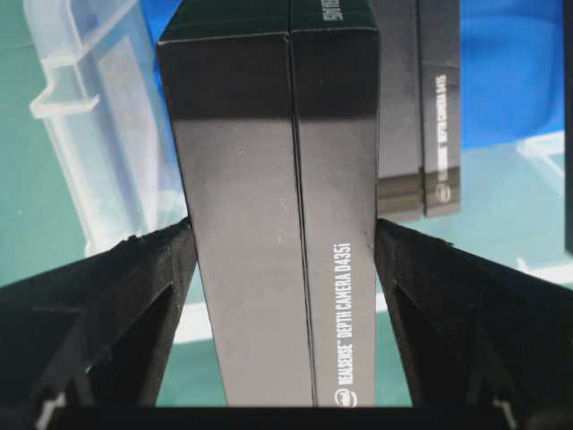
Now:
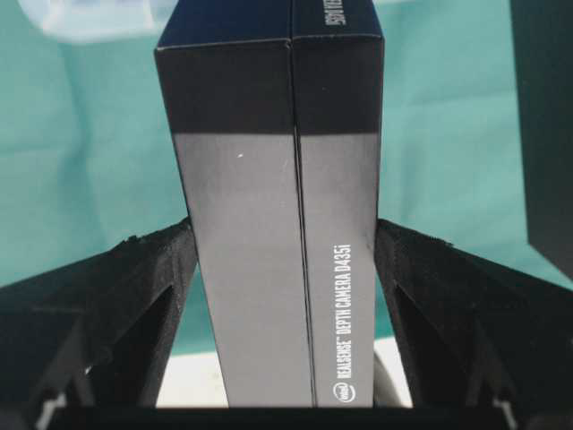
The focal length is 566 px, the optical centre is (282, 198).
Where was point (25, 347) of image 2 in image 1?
on the gripper
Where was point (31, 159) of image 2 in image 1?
hidden
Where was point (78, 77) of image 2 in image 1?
hidden
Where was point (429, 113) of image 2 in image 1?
hidden
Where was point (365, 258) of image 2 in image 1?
moved
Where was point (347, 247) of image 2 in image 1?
moved
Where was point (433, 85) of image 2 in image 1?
hidden
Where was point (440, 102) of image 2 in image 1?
hidden
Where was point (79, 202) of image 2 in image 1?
hidden
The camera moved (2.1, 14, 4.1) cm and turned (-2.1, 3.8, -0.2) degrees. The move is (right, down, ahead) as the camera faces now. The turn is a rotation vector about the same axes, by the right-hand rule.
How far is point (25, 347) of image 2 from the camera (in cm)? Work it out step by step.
Same point in image 1: it moves with the camera, so can't triangulate
Depth by eye ≈ 8.8 cm
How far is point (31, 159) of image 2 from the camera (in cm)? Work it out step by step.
Same point in image 1: hidden, so can't triangulate
Depth by eye ≈ 45.6 cm
